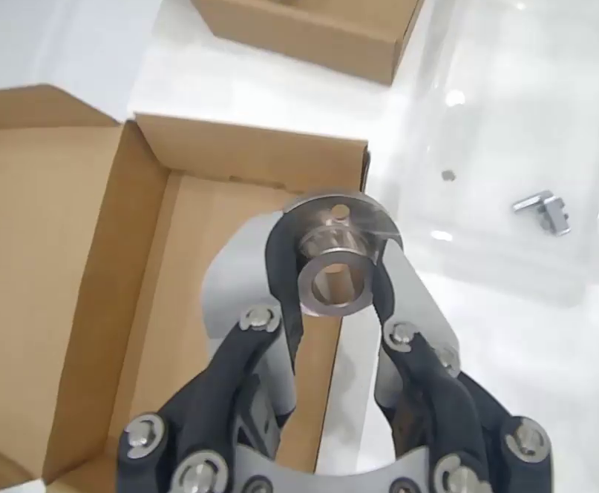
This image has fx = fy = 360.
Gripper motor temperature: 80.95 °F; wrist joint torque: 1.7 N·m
1. From this vantage point, how far off is the flanged metal bushing at pixel column 332, row 291 (inches)? Return JSON.
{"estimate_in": 5.4}
2. Find the depth of pixel column 275, row 219. I need it in inches. Return JSON.
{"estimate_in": 5.0}
3. Say the depth of pixel column 461, row 394. I need it in inches. Return JSON.
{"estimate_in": 3.0}
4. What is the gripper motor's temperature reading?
80.95 °F
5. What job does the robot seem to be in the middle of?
Moving metal parts between containers
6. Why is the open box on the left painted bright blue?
It isn't blue; the open box on the left is plain brown cardboard.
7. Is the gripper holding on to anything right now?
Yes, it is holding a round, shiny metal part with a hole through it and a wide rim.
